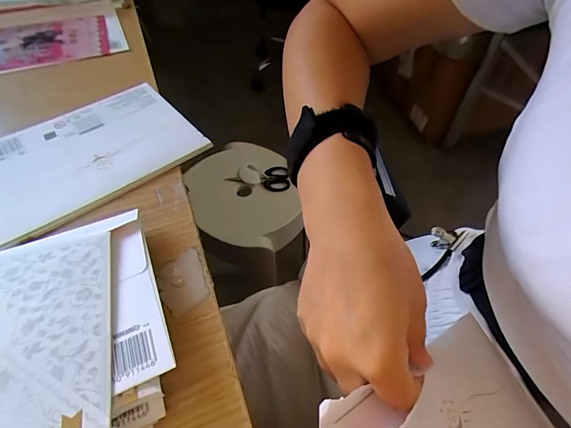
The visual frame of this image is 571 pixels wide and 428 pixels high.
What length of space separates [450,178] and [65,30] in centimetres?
111.0

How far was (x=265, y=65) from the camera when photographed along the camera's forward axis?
5.538ft

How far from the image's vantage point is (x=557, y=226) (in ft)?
0.570

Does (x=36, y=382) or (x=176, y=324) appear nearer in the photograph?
(x=36, y=382)

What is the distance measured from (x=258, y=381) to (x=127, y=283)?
0.206 meters

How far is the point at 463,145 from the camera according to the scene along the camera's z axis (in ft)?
4.759

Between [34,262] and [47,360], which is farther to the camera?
[34,262]

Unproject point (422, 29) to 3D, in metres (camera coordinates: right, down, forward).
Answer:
(0.099, -0.134, 0.254)

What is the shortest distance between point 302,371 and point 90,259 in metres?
0.251

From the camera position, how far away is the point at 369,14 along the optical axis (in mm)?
248

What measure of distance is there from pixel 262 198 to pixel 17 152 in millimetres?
442

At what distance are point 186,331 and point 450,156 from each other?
1.362m

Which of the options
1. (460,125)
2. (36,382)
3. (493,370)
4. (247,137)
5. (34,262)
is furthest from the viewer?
(247,137)

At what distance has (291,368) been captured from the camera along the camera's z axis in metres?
0.373

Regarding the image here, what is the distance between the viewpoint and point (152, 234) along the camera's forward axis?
26.3cm

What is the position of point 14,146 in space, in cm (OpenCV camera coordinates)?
(-24.4, -6.1, 31.6)

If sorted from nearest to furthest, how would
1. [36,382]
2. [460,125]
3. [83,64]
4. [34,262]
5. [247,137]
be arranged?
[36,382] → [34,262] → [83,64] → [460,125] → [247,137]

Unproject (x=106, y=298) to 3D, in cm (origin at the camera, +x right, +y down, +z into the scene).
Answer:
(-10.7, 5.1, 20.9)

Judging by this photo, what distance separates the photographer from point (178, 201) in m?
0.283

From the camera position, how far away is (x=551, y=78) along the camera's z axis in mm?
192

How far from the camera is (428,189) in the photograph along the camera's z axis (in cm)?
114.6

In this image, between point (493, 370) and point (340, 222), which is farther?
point (493, 370)
